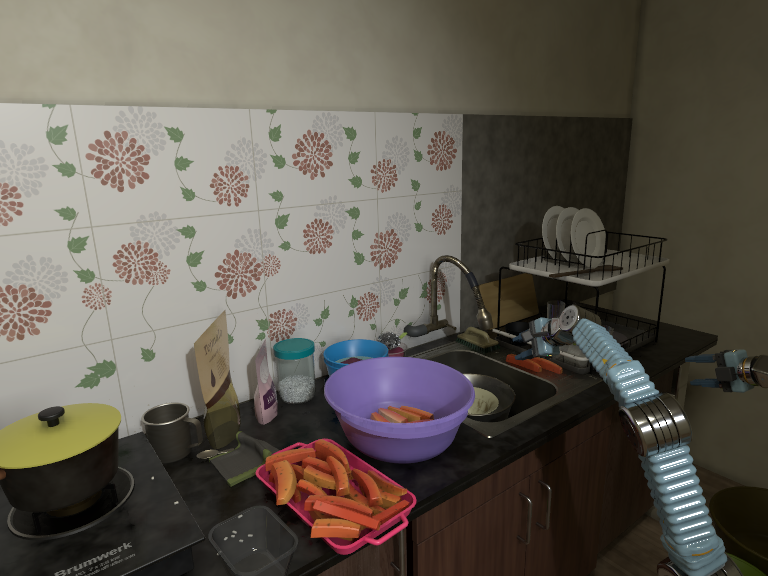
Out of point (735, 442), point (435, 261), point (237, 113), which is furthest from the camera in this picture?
point (735, 442)

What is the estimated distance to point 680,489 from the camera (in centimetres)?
92.8

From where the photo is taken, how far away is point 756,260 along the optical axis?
2.121m

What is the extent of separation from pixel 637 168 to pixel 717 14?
2.189 feet

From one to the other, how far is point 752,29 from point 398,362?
1.939 metres

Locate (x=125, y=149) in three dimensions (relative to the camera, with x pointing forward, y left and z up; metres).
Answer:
(1.162, 0.587, 0.314)

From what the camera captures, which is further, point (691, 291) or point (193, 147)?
point (691, 291)

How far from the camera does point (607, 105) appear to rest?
7.525 feet

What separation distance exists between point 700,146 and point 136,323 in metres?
2.302

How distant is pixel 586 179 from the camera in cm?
228.6

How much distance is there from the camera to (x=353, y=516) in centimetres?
93.8

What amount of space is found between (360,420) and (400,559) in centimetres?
32.9

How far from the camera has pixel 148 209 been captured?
47.85 inches

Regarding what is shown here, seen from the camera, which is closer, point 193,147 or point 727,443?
point 193,147

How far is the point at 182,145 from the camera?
4.047 feet

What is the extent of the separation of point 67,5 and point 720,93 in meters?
2.315

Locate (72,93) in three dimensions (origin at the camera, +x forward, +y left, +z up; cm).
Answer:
(109.2, 66.5, 41.5)

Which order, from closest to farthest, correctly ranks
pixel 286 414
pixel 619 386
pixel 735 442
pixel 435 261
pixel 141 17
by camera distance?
1. pixel 619 386
2. pixel 141 17
3. pixel 286 414
4. pixel 435 261
5. pixel 735 442

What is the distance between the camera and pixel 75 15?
3.507 feet

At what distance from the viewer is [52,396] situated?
1.170m

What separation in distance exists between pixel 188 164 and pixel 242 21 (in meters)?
0.383

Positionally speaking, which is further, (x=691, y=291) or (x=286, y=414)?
(x=691, y=291)

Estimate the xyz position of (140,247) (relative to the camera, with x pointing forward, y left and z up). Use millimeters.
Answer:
(1221, 581, 97)
